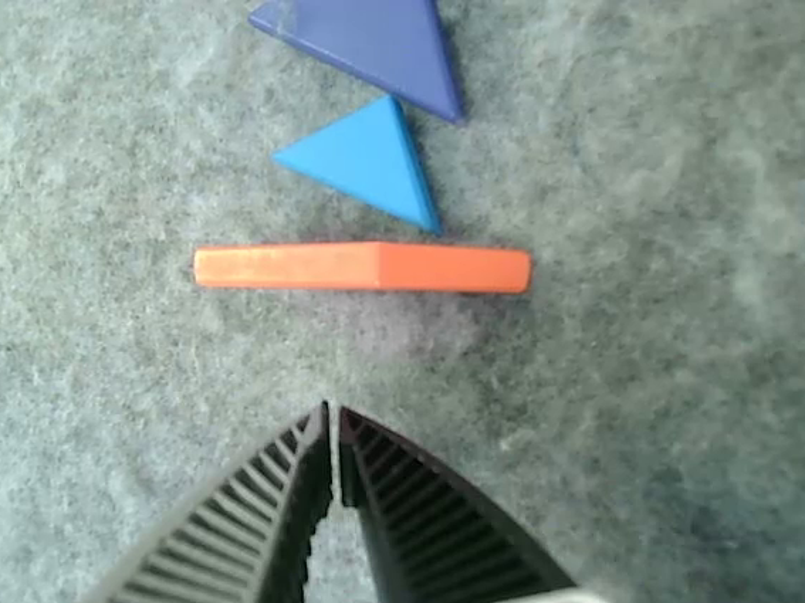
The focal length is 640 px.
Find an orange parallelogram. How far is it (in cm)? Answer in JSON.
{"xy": [362, 267], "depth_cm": 13.7}
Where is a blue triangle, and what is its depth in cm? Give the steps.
Pixel: (362, 159)
Edge pixels: (354, 198), (397, 104)
Apparent span = √((397 − 354)² + (198 − 104)²) = 103 px
Actual span ≈ 2.6 cm
Distance = focal length × actual span ÷ apparent span = 640 × 2.6 ÷ 103 = 16.2 cm
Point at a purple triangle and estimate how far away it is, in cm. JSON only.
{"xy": [368, 40], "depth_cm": 16.6}
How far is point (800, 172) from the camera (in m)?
0.139
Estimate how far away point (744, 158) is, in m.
0.143
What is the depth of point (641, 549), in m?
0.147
